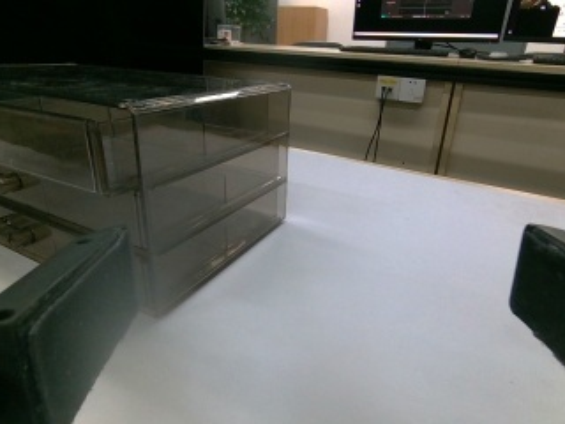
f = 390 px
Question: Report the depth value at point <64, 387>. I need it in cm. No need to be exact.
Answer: 6 centimeters.

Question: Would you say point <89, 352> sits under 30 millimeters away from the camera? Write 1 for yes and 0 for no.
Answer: 0

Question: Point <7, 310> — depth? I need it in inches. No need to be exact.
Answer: 2 inches.

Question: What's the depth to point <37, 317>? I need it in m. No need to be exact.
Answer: 0.05 meters.

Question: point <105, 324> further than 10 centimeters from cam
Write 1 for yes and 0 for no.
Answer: 0

